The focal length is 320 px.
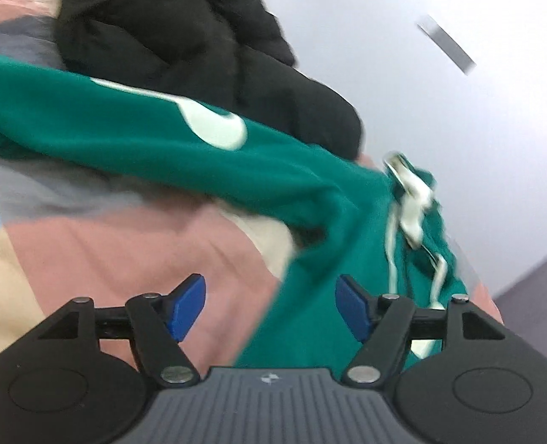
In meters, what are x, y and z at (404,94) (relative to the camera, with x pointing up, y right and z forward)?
(0.697, 0.722, 1.530)

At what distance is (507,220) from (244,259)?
201.0cm

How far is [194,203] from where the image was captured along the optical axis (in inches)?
11.13

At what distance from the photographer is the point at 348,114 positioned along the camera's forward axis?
575mm

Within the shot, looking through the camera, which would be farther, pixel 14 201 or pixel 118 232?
pixel 118 232

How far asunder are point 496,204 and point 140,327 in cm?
207.6

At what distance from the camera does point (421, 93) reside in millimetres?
1500

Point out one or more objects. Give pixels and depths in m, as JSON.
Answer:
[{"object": "sleeve", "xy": [112, 128], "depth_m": 0.229}, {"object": "black jacket", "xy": [171, 27], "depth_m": 0.280}, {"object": "bed", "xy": [112, 255], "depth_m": 0.199}]

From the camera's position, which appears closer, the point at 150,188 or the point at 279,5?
the point at 150,188

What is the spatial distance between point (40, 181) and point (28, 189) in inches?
0.58

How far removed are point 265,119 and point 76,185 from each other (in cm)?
30.6

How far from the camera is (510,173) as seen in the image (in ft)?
4.90

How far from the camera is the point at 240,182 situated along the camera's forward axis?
0.28 m

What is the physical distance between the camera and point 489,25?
1.19 m

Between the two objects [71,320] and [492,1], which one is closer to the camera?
[71,320]

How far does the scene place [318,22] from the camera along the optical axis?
1484mm

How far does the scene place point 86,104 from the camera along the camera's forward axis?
204mm

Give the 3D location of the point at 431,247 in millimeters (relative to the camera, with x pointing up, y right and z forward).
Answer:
(-48, 296, 539)
